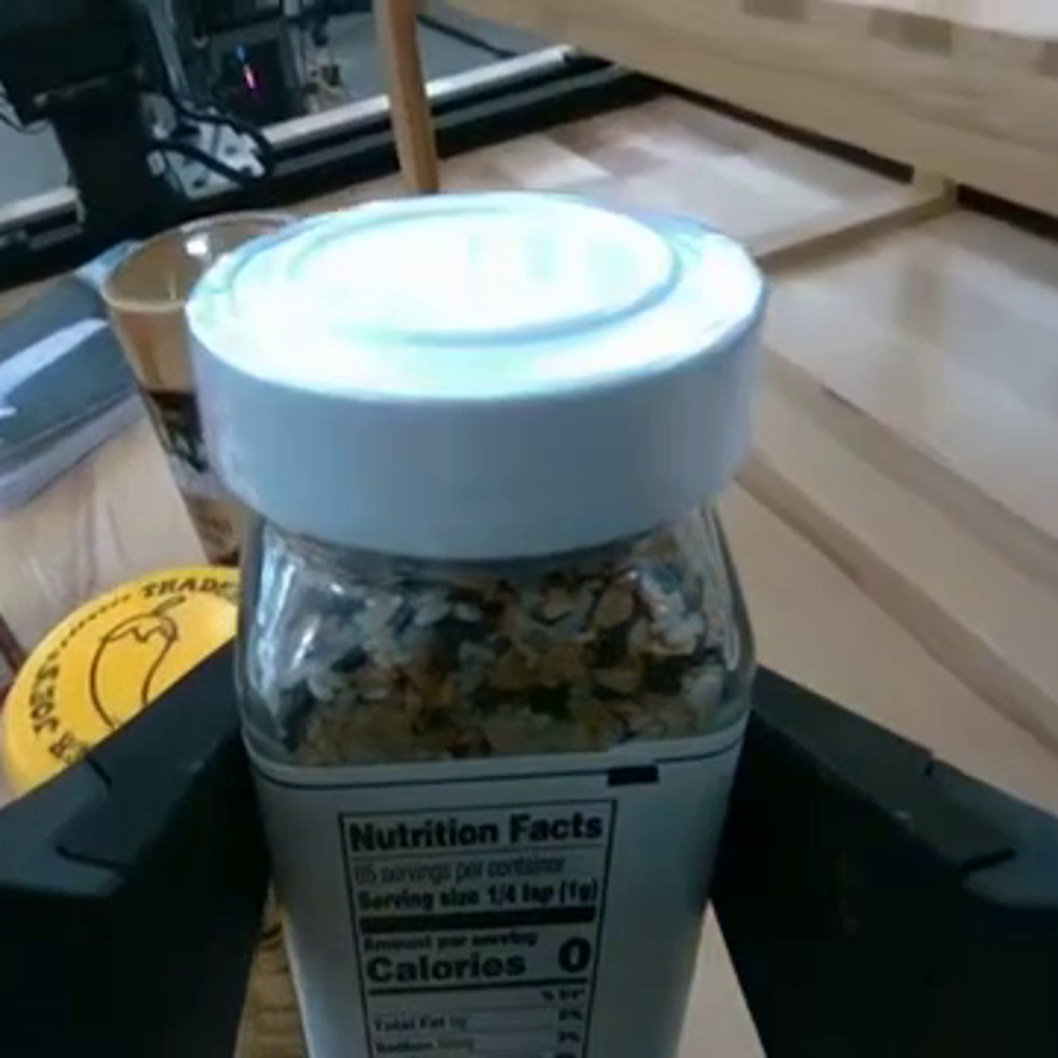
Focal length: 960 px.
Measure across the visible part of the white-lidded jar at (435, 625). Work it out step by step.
Real span ≈ 4.1 cm
Edge pixels: (242, 625), (745, 625)
Span in pixels = 745 − 242 = 503 px
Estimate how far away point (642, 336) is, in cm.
6.4
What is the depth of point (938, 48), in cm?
11.2
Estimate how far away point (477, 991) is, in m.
0.090
